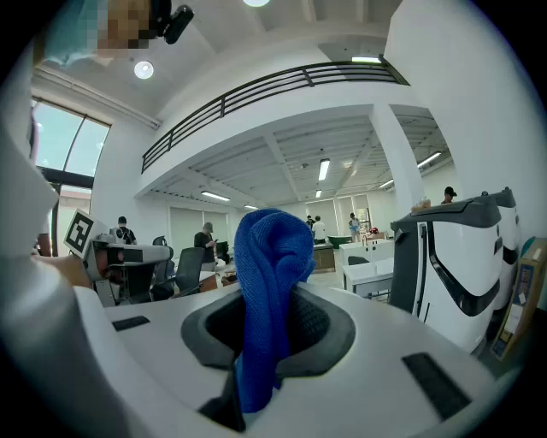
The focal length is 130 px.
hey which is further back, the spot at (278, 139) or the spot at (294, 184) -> the spot at (294, 184)
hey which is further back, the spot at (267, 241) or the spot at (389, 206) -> the spot at (389, 206)
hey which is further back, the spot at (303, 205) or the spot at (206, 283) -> the spot at (303, 205)
